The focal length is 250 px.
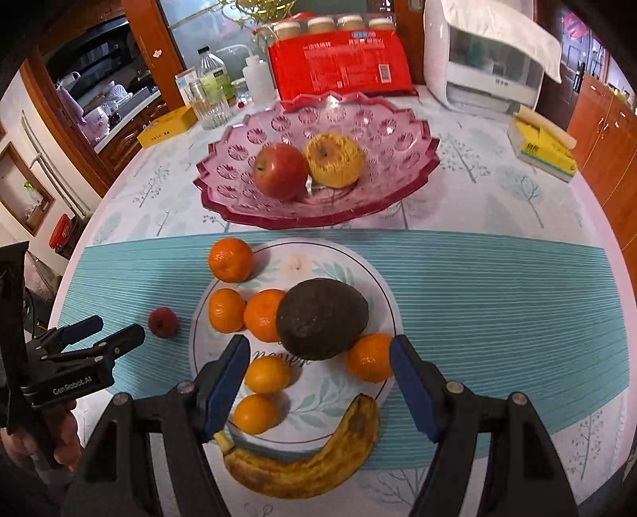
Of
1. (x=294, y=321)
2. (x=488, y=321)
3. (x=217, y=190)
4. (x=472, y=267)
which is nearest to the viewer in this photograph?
(x=294, y=321)

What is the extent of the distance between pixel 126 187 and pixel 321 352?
576mm

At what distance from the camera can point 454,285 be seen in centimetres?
20.6

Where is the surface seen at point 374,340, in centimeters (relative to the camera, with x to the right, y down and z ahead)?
(3.8, 4.6, 16.1)

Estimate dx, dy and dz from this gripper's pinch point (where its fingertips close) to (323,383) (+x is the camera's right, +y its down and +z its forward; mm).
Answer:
(3, 54, 55)

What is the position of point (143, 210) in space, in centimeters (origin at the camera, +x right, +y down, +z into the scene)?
(-31.2, -11.2, 33.9)

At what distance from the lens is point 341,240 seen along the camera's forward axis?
24.7 centimetres

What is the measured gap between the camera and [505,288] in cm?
19.4

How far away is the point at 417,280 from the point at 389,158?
15.7 cm

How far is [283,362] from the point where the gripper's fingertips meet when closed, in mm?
67

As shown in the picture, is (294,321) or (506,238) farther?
(506,238)

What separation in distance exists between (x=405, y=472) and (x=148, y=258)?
385 mm

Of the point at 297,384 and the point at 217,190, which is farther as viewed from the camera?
the point at 217,190

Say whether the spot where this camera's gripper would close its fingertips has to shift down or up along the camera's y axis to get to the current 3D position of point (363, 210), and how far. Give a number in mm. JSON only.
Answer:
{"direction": "up", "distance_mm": 83}

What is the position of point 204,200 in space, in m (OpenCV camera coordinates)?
(-0.110, -0.070, 0.206)

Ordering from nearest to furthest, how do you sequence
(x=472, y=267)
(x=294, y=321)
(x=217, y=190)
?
(x=294, y=321)
(x=472, y=267)
(x=217, y=190)

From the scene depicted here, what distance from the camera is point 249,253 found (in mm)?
221

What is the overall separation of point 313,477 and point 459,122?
554 mm

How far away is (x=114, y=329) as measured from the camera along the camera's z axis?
0.235m

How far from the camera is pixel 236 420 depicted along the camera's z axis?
15.6 centimetres

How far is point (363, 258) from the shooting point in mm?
234

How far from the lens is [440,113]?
362 millimetres

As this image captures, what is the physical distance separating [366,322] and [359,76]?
0.463 metres

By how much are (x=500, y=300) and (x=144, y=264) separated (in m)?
0.433

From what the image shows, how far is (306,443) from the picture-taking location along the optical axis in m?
0.162

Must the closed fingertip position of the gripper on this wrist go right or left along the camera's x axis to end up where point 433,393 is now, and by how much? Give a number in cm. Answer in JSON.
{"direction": "right", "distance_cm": 3.8}

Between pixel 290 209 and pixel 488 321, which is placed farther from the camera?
pixel 290 209
